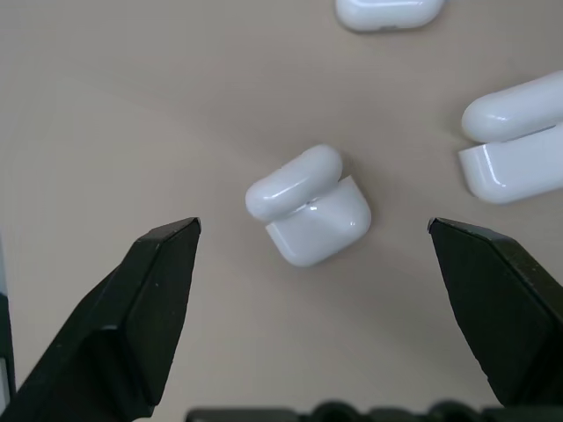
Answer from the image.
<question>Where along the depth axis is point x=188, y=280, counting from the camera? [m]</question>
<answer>about 0.092 m</answer>
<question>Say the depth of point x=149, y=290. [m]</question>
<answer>about 0.066 m</answer>
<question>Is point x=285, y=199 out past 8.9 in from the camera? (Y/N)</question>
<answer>N</answer>
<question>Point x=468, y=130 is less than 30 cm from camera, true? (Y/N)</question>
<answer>Y</answer>
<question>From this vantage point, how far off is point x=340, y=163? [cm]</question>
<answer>about 15.2 cm</answer>
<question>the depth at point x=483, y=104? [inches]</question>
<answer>about 5.3 in</answer>
